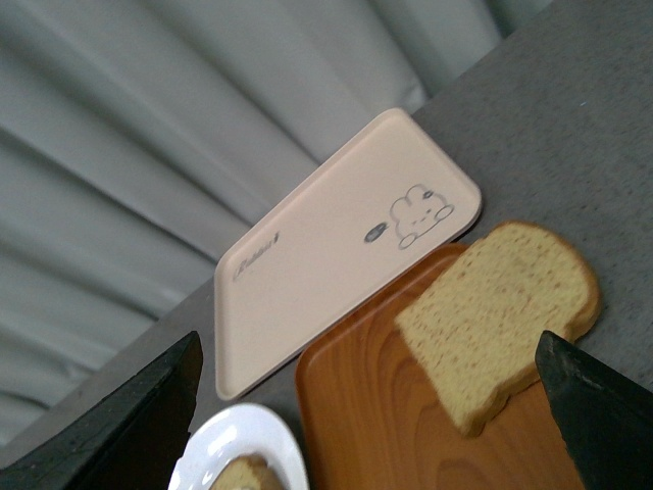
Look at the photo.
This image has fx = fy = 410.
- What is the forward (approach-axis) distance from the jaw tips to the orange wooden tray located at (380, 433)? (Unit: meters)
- Something like 0.141 meters.
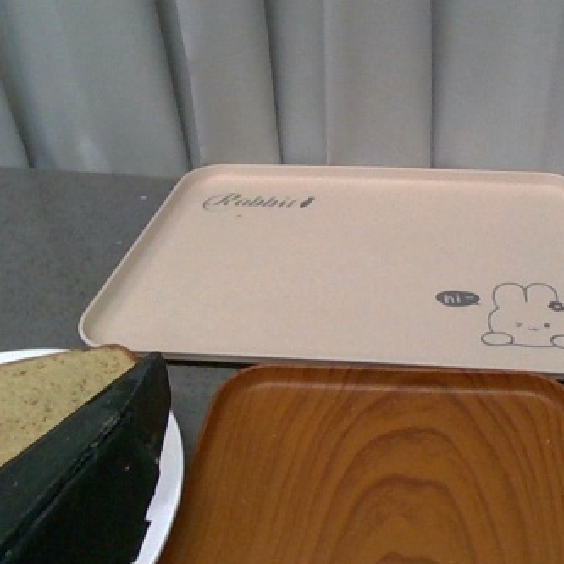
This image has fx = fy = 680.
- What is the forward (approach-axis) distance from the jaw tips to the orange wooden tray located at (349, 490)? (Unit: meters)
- Something like 0.166 meters.
